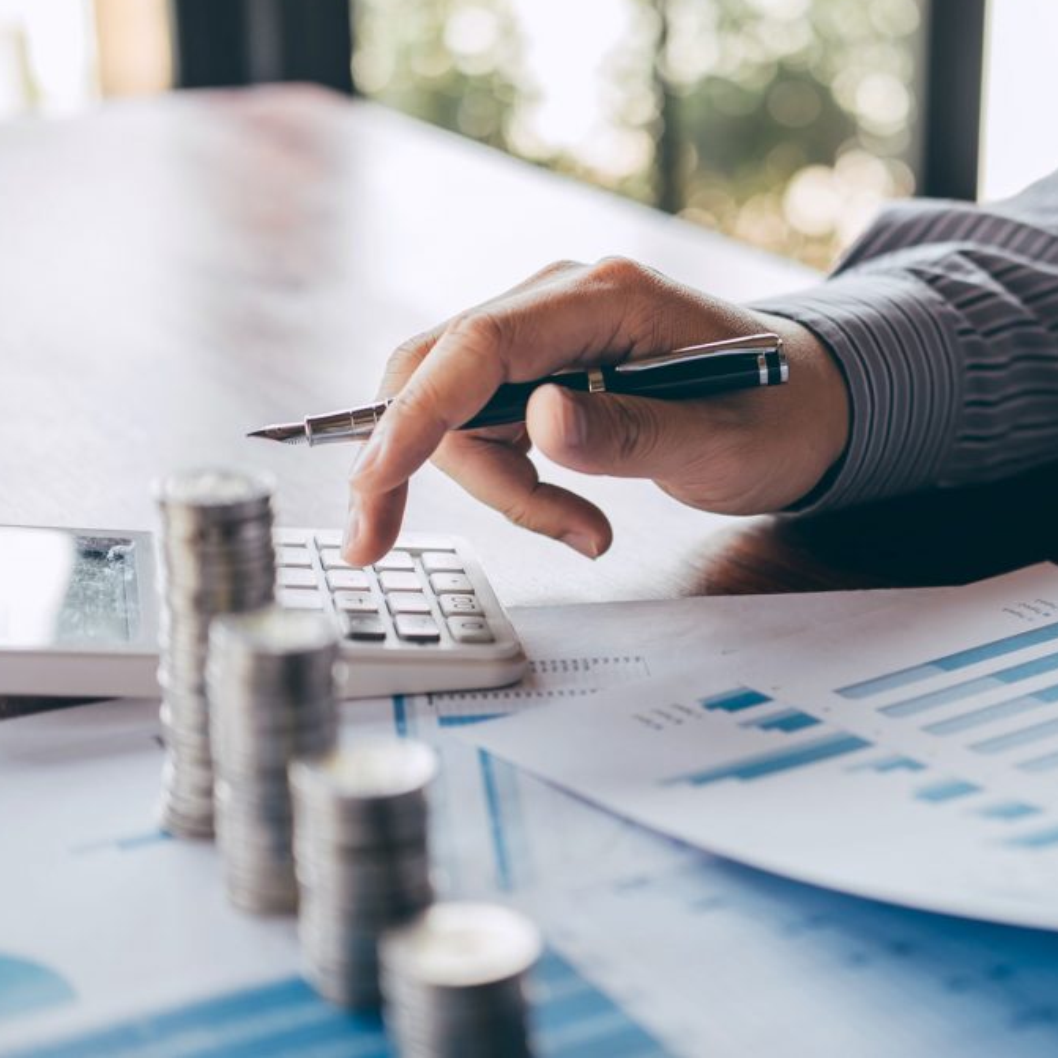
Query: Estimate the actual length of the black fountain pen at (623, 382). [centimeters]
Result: Lengthwise, the black fountain pen at (623, 382) comes in at around 13.1 centimeters.
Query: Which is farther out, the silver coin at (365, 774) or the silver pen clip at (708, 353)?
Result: Of the two, the silver coin at (365, 774) and the silver pen clip at (708, 353), the farther is the silver pen clip.
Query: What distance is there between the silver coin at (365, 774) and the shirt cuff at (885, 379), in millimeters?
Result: The real-world distance between the silver coin at (365, 774) and the shirt cuff at (885, 379) is approximately 267 millimeters.
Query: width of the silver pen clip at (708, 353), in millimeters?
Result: A grasp on the silver pen clip at (708, 353) requires a jaw opening of about 4 millimeters.
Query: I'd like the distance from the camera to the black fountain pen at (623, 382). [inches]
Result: The estimated depth of the black fountain pen at (623, 382) from the camera is 24.6 inches.
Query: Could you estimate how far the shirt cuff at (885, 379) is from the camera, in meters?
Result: Looking through the camera, the shirt cuff at (885, 379) is about 0.682 meters away.
